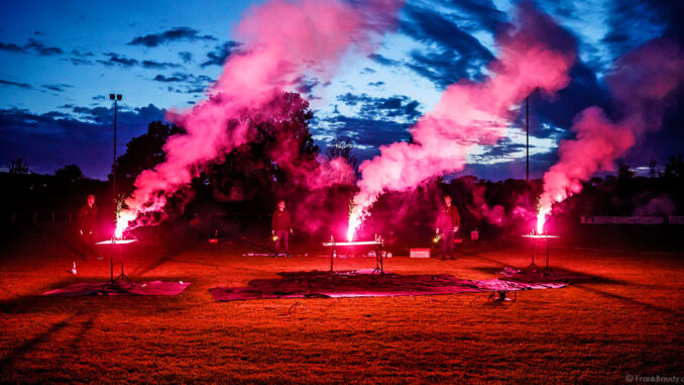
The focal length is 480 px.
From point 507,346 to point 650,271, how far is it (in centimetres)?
1082

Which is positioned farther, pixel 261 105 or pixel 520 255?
pixel 261 105

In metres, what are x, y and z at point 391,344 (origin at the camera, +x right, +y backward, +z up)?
(0.72, -6.86, -2.18)

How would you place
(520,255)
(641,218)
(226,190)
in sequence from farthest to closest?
(641,218) > (226,190) > (520,255)

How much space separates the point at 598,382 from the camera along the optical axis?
539 cm

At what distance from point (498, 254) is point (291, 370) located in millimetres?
17560

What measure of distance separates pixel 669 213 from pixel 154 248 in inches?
1918

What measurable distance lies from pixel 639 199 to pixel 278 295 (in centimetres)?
5450

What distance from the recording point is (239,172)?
35406mm

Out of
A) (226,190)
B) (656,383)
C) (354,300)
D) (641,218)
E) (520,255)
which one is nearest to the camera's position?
(656,383)

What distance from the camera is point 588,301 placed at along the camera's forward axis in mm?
9969

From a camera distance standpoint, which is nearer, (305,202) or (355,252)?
(355,252)

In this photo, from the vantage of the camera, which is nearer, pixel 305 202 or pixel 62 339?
pixel 62 339

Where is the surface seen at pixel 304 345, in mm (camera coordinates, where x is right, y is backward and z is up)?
(-541, -6805, -2180)

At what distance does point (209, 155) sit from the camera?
3212 cm

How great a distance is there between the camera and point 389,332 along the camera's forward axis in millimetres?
7441

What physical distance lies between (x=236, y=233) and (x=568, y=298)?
2640 cm

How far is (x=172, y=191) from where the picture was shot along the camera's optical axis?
102ft

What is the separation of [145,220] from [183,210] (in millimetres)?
3693

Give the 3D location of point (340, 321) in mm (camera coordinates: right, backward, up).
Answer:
(-26, -8180, -2221)

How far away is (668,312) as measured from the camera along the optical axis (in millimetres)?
8812

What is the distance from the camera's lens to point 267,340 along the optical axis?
279 inches

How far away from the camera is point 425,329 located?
25.1 feet
